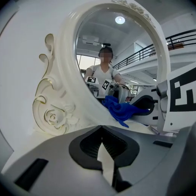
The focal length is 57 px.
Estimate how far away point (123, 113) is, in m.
0.136
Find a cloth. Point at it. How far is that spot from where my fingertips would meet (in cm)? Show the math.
Where the fingertips would meet: at (104, 123), depth ≈ 11.0 cm
Cloth: at (120, 109), depth ≈ 13.5 cm
Forward = object depth - fingertip depth = 13.5 - 11.0 = 2.5 cm
Right of the fingertips ≈ 4.0 cm
Down from the fingertips ≈ -2.3 cm
Total distance = √(forward² + right² + down²) = √(2.5² + 4.0² + (-2.3)²) = 5.2 cm
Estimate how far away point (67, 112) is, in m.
0.138
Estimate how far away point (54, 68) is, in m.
0.106
